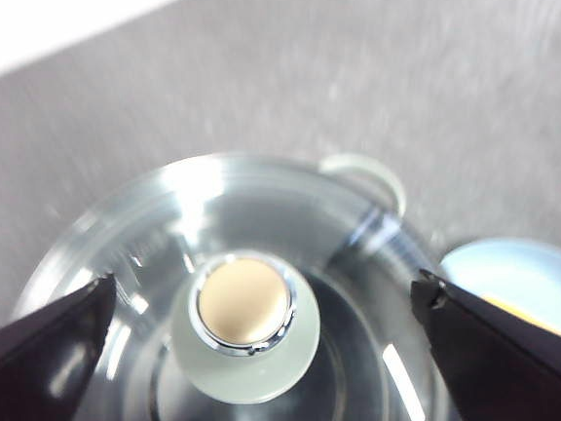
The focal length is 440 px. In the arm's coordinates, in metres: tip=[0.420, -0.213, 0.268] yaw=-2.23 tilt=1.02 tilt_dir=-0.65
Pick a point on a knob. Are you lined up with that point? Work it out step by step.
Knob: at (244, 327)
Going straight down, the gripper lands at: (269, 354)
Error right in the picture: about -0.010 m
Error up in the picture: about 0.010 m
Picture right, in the arm's axes = (cos(yaw), sin(yaw)) = (cos(-2.23), sin(-2.23)) = (-0.612, -0.790)
Picture up, in the arm's axes = (-sin(yaw), cos(yaw)) = (0.790, -0.612)
Move = error right * picture right + error up * picture up = -0.010 * (-0.612, -0.790) + 0.010 * (0.790, -0.612) = (0.014, 0.002) m
Goal = tip + move = (0.420, -0.213) + (0.014, 0.002) = (0.434, -0.211) m
Length of the move = sqrt(0.014^2 + 0.002^2) = 0.014 m
Lined up (within 0.02 m)? 0.014 < 0.02, so yes
